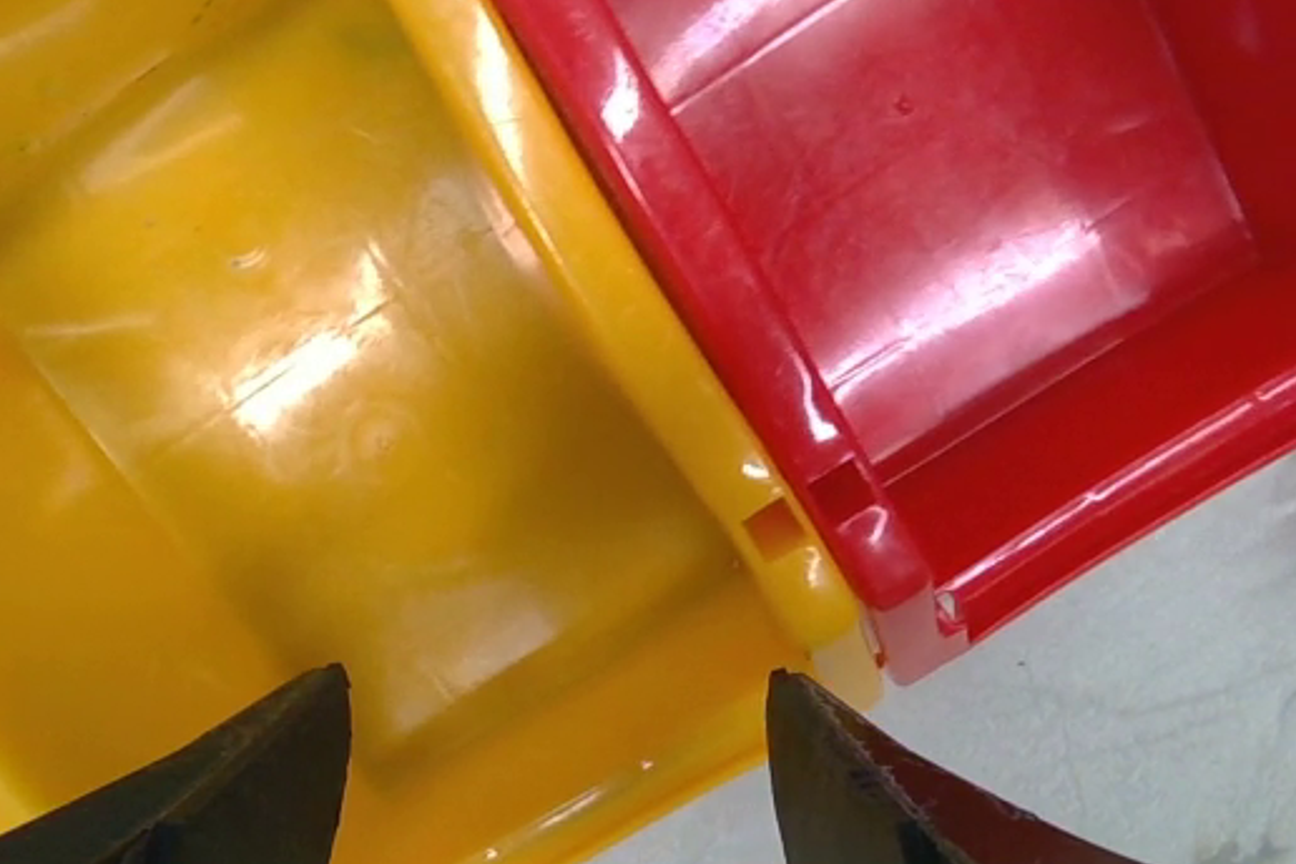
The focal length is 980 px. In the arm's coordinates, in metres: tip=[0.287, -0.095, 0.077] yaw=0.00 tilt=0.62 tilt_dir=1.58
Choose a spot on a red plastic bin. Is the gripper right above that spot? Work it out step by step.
Red plastic bin: at (1008, 204)
Where the gripper would land: (568, 576)
Error right in the image ≈ 0.087 m
Error up in the image ≈ 0.077 m
Image right, in the arm's axes = (cos(yaw), sin(yaw)) = (cos(0.00), sin(0.00)) = (1.000, 0.000)
Image up, in the arm's axes = (-sin(yaw), cos(yaw)) = (0.000, 1.000)
Move = error right × image right + error up × image up = 0.087 × (1.000, 0.000) + 0.077 × (0.000, 1.000) = (0.087, 0.077) m
New position = tip + move = (0.287, -0.095) + (0.087, 0.077) = (0.374, -0.018) m
Distance to move = √(0.087² + 0.077²) = 0.116 m
Lined up (within 0.02 m)? 0.116 ≥ 0.02, so no
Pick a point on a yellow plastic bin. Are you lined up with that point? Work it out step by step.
Yellow plastic bin: at (237, 350)
Where the gripper would land: (568, 576)
Error right in the image ≈ -0.066 m
Error up in the image ≈ 0.047 m
Image right, in the arm's axes = (cos(yaw), sin(yaw)) = (cos(0.00), sin(0.00)) = (1.000, 0.000)
Image up, in the arm's axes = (-sin(yaw), cos(yaw)) = (0.000, 1.000)
Move = error right × image right + error up × image up = -0.066 × (1.000, 0.000) + 0.047 × (0.000, 1.000) = (-0.066, 0.047) m
New position = tip + move = (0.287, -0.095) + (-0.066, 0.047) = (0.221, -0.048) m
Distance to move = √((-0.066)² + 0.047²) = 0.081 m
Lined up (within 0.02 m)? 0.081 ≥ 0.02, so no
